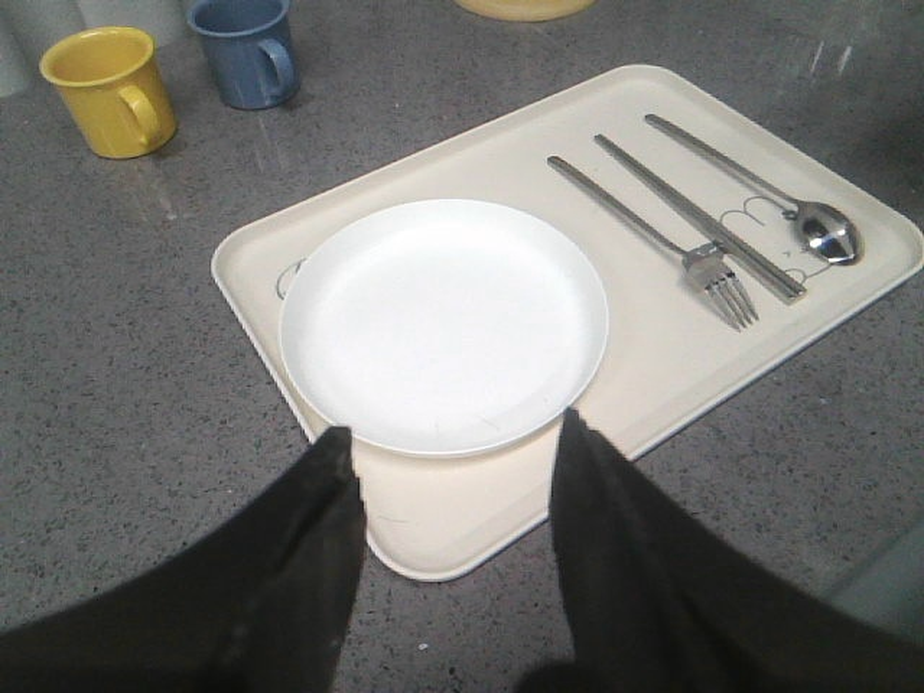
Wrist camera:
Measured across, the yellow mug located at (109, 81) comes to sixty-five millimetres.
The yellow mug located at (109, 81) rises sixty-eight millimetres from the tabletop.
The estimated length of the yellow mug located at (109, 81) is ninety-four millimetres.
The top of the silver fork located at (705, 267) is sixteen millimetres above the tabletop.
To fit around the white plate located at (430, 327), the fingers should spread one hundred eighty-one millimetres.
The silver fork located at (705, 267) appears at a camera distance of four hundred fifteen millimetres.
